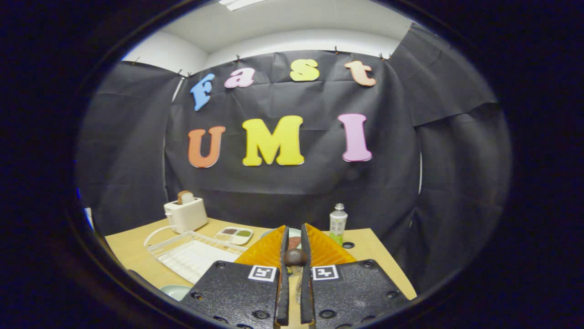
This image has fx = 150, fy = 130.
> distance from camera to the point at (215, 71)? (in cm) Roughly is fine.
About 80 cm
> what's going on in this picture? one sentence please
a fisheye view from a gripper shows its orange and black fingers over a wooden table with a toaster, a white rack and a bottle, in front of black curtains with colorful letters spelling "fast umi".
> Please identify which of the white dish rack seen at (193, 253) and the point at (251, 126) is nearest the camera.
The white dish rack seen at (193, 253)
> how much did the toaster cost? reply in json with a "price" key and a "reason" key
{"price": null, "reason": "can't tell the price from a photo"}
